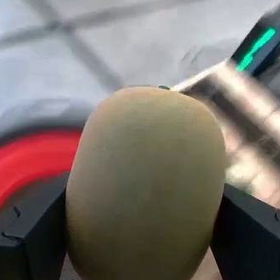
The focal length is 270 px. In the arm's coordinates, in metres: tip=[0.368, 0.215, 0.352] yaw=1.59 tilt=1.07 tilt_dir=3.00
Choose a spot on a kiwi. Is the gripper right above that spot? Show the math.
Kiwi: at (146, 188)
Going straight down, the gripper lands at: (136, 190)
Gap right in the image: about -0.008 m, after correcting for the viewing angle (in raw pixels, the point is right of the landing spot)
Gap up in the image: about -0.017 m
Image right, in the arm's axes = (cos(yaw), sin(yaw)) = (cos(1.59), sin(1.59)) = (-0.019, 1.000)
Image up, in the arm's axes = (-sin(yaw), cos(yaw)) = (-1.000, -0.019)
Move = gap right * image right + gap up * image up = -0.008 * (-0.019, 1.000) + (-0.017) * (-1.000, -0.019) = (0.017, -0.008) m
Target = tip + move = (0.368, 0.215) + (0.017, -0.008) = (0.385, 0.207) m
Distance to move = sqrt(0.017^2 + (-0.008)^2) = 0.019 m
Lined up (within 0.02 m)? 0.019 < 0.02, so yes
